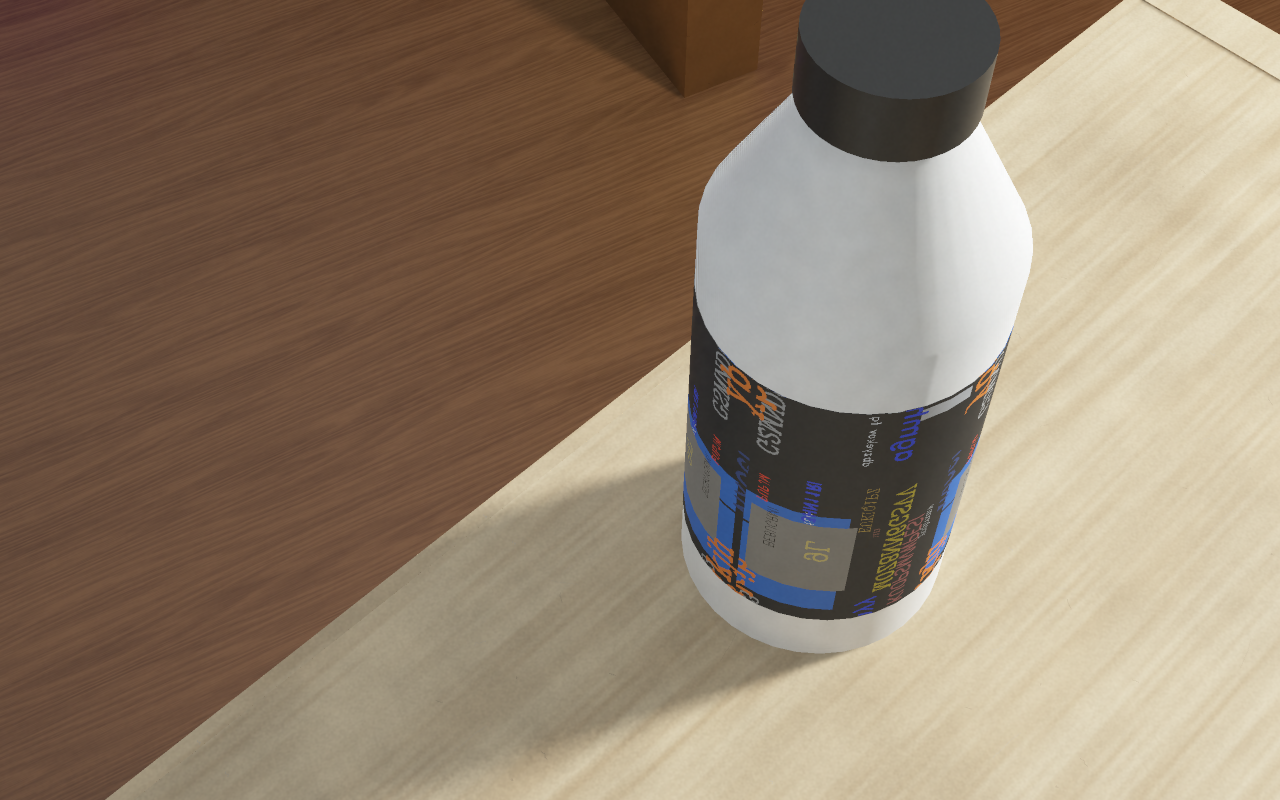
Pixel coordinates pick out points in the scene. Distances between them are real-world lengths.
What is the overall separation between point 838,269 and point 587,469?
0.129 metres

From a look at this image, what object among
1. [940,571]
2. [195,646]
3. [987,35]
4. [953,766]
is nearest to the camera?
[987,35]

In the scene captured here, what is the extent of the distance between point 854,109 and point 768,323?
0.042 meters

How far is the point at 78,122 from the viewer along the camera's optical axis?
7.103 feet

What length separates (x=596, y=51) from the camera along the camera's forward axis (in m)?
2.249

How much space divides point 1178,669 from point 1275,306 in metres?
0.107

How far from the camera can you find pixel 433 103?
2190 mm

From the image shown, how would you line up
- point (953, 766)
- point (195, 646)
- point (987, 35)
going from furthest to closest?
point (195, 646) > point (953, 766) > point (987, 35)

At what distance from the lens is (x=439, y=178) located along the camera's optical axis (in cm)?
211.2

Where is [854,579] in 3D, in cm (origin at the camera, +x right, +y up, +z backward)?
(4.2, -3.5, -32.7)

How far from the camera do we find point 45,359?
6.369 feet

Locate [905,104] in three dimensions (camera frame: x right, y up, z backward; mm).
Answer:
(38, 43, -241)

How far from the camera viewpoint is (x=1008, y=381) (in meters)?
0.394

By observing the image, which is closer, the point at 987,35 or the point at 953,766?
the point at 987,35

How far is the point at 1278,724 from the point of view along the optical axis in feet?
1.127

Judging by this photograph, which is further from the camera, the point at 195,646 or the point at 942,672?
the point at 195,646

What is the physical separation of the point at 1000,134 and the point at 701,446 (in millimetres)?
167

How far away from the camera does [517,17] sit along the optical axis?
2.287 metres

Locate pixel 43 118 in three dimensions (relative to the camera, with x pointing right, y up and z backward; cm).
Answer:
(-77.5, 36.6, -216.9)

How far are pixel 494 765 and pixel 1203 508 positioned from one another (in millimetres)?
167

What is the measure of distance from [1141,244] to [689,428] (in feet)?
0.508

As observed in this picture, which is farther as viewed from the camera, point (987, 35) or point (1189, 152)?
point (1189, 152)

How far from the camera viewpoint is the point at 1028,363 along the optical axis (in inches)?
15.64
